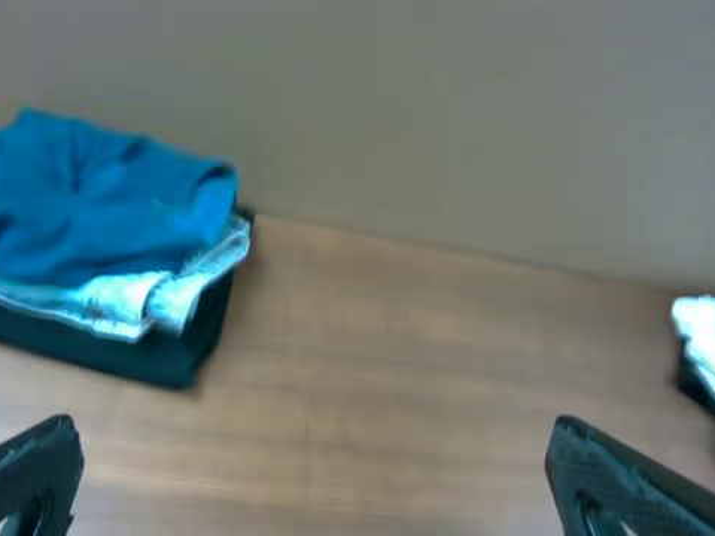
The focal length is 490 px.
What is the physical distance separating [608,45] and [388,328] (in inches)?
15.16

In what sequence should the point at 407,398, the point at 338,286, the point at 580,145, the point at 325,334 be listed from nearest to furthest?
the point at 407,398, the point at 325,334, the point at 338,286, the point at 580,145

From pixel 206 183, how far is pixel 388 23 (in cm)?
24.9

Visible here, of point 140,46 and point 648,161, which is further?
point 648,161

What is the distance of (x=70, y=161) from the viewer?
1.492 ft

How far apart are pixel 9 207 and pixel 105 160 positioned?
123mm

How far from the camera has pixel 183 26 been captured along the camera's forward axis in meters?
0.482

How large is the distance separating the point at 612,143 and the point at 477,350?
0.309m

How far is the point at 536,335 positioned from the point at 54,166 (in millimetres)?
573

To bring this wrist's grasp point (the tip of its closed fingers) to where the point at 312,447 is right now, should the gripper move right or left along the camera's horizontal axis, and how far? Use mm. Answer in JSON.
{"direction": "left", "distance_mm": 30}

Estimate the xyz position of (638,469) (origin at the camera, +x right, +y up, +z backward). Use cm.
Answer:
(4.1, -3.0, -7.4)

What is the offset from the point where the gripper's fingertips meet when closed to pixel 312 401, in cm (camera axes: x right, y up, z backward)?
(-3.4, -8.9, -34.7)

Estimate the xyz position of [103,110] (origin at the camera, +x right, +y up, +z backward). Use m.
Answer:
(-0.291, 0.180, -0.530)

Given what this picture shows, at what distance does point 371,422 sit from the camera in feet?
1.460

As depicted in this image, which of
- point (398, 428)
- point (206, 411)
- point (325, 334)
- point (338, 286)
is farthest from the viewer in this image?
point (338, 286)

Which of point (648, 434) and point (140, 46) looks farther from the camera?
point (648, 434)

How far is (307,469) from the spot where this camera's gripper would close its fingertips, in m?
0.324

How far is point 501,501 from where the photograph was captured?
16.70 inches

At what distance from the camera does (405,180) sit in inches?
24.69

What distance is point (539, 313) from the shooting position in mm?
658

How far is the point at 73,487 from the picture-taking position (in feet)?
0.295

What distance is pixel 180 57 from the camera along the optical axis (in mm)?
501

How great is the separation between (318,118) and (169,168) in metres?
0.182

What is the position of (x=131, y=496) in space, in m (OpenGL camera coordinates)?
(-0.162, -0.164, -0.332)

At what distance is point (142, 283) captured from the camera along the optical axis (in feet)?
1.250

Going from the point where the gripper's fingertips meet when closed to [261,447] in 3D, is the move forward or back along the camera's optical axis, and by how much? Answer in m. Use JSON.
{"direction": "forward", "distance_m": 0.297}
